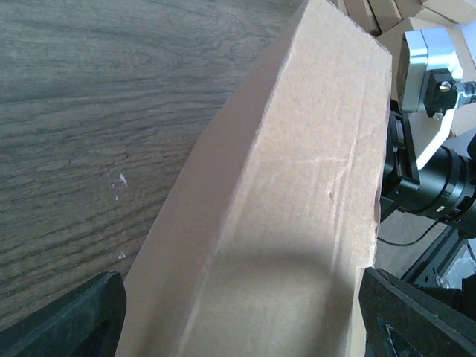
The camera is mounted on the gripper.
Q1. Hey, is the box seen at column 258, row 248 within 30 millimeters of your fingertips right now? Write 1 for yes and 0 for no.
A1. 1

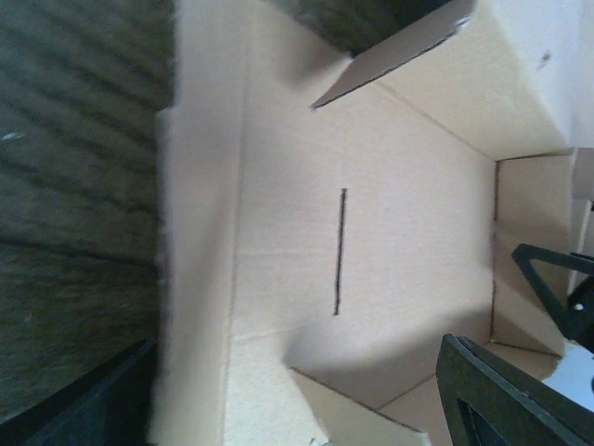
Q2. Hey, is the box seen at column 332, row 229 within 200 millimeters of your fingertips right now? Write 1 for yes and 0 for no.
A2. 1

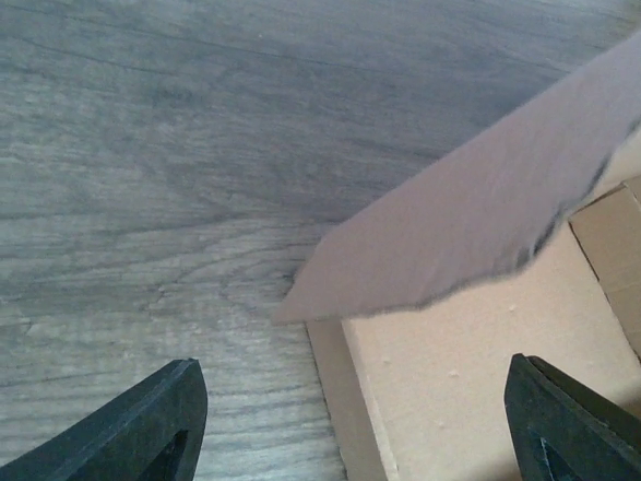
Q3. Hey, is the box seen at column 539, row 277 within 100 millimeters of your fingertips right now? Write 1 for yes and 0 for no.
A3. 0

